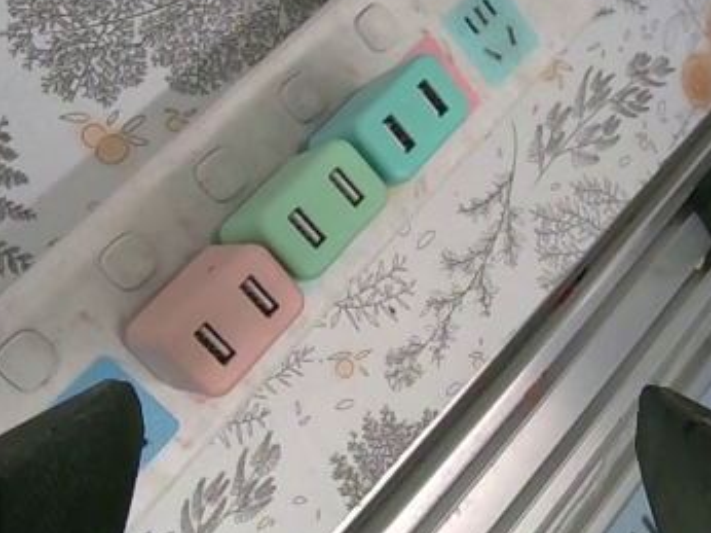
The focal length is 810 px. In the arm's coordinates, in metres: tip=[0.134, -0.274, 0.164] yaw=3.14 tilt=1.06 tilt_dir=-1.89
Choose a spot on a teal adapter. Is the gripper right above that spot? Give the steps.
Teal adapter: at (405, 120)
Spot straight below the gripper: (244, 394)
Gap right in the picture: about 0.047 m
Gap up in the picture: about 0.082 m
Picture right, in the arm's axes = (cos(yaw), sin(yaw)) = (cos(3.14), sin(3.14)) = (-1.000, 0.002)
Picture up, in the arm's axes = (-sin(yaw), cos(yaw)) = (-0.002, -1.000)
Move = gap right * picture right + gap up * picture up = 0.047 * (-1.000, 0.002) + 0.082 * (-0.002, -1.000) = (-0.047, -0.082) m
Goal = tip + move = (0.134, -0.274) + (-0.047, -0.082) = (0.087, -0.356) m
Length of the move = sqrt((-0.047)^2 + (-0.082)^2) = 0.095 m
Lined up (within 0.02 m)? 0.095 >= 0.02, so no
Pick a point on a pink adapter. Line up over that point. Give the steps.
Pink adapter: at (216, 324)
Spot straight below the gripper: (244, 394)
Gap right in the picture: about -0.010 m
Gap up in the picture: about 0.018 m
Picture right, in the arm's axes = (cos(yaw), sin(yaw)) = (cos(3.14), sin(3.14)) = (-1.000, 0.002)
Picture up, in the arm's axes = (-sin(yaw), cos(yaw)) = (-0.002, -1.000)
Move = gap right * picture right + gap up * picture up = -0.010 * (-1.000, 0.002) + 0.018 * (-0.002, -1.000) = (0.010, -0.018) m
Goal = tip + move = (0.134, -0.274) + (0.010, -0.018) = (0.144, -0.292) m
Length of the move = sqrt(0.010^2 + (-0.018)^2) = 0.021 m
Lined up before moving (within 0.02 m)? 0.021 >= 0.02, so no
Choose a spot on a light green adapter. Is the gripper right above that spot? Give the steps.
Light green adapter: at (309, 210)
Spot straight below the gripper: (244, 394)
Gap right in the picture: about 0.016 m
Gap up in the picture: about 0.051 m
Picture right, in the arm's axes = (cos(yaw), sin(yaw)) = (cos(3.14), sin(3.14)) = (-1.000, 0.002)
Picture up, in the arm's axes = (-sin(yaw), cos(yaw)) = (-0.002, -1.000)
Move = gap right * picture right + gap up * picture up = 0.016 * (-1.000, 0.002) + 0.051 * (-0.002, -1.000) = (-0.016, -0.051) m
Goal = tip + move = (0.134, -0.274) + (-0.016, -0.051) = (0.118, -0.325) m
Length of the move = sqrt((-0.016)^2 + (-0.051)^2) = 0.053 m
Lined up (within 0.02 m)? 0.053 >= 0.02, so no
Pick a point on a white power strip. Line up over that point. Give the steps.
White power strip: at (122, 243)
Spot straight below the gripper: (244, 394)
Gap right in the picture: about -0.027 m
Gap up in the picture: about 0.045 m
Picture right, in the arm's axes = (cos(yaw), sin(yaw)) = (cos(3.14), sin(3.14)) = (-1.000, 0.002)
Picture up, in the arm's axes = (-sin(yaw), cos(yaw)) = (-0.002, -1.000)
Move = gap right * picture right + gap up * picture up = -0.027 * (-1.000, 0.002) + 0.045 * (-0.002, -1.000) = (0.027, -0.045) m
Goal = tip + move = (0.134, -0.274) + (0.027, -0.045) = (0.161, -0.319) m
Length of the move = sqrt(0.027^2 + (-0.045)^2) = 0.052 m
Lined up before moving (within 0.02 m)? 0.052 >= 0.02, so no
